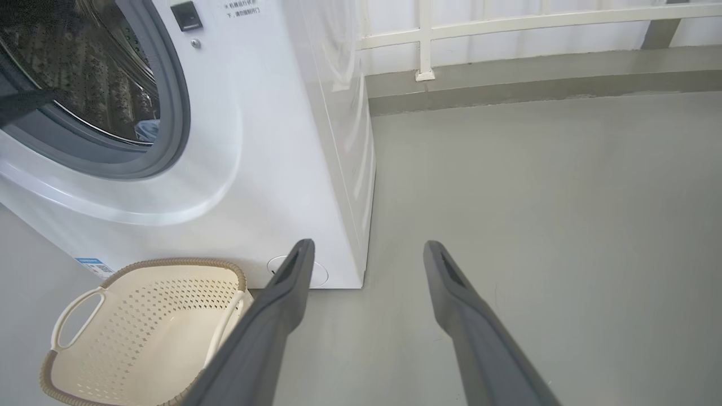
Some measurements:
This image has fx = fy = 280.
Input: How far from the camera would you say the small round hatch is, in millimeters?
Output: approximately 457 millimetres
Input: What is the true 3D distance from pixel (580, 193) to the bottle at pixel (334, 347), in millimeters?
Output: no bottle in this image
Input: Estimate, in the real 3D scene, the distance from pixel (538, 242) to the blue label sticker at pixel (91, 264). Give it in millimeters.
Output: approximately 877 millimetres
